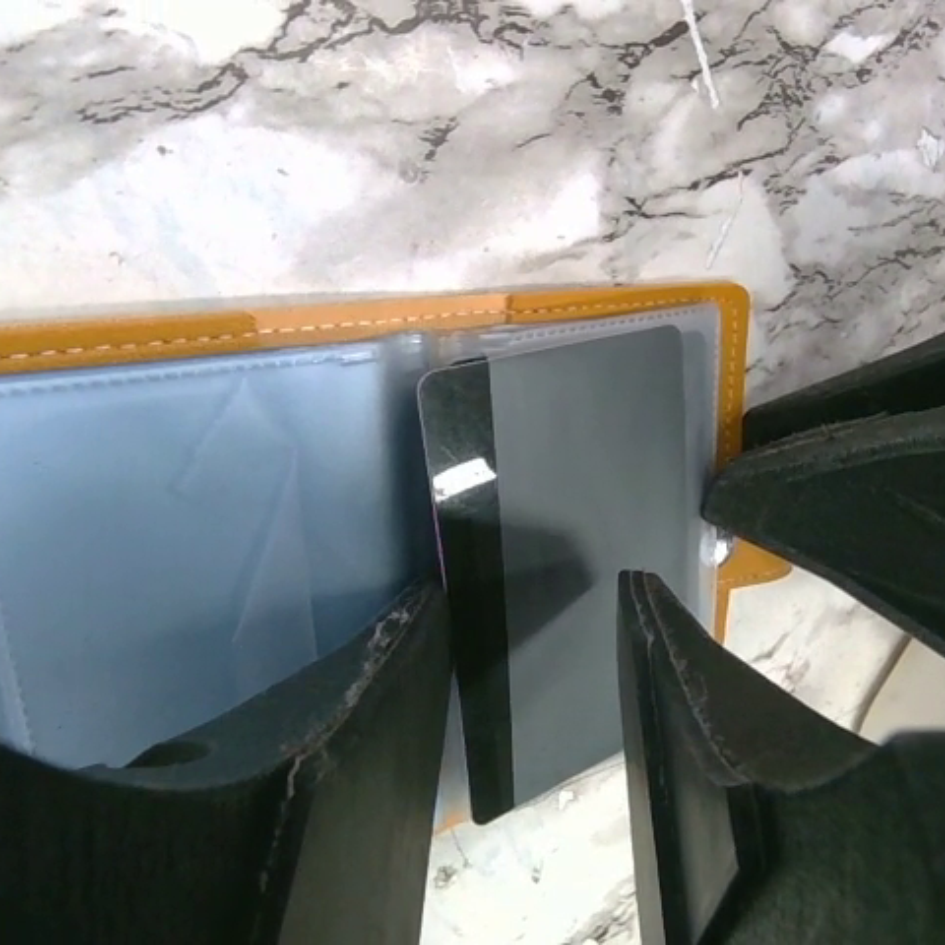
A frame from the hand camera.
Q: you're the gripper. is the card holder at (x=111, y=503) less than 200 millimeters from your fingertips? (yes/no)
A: yes
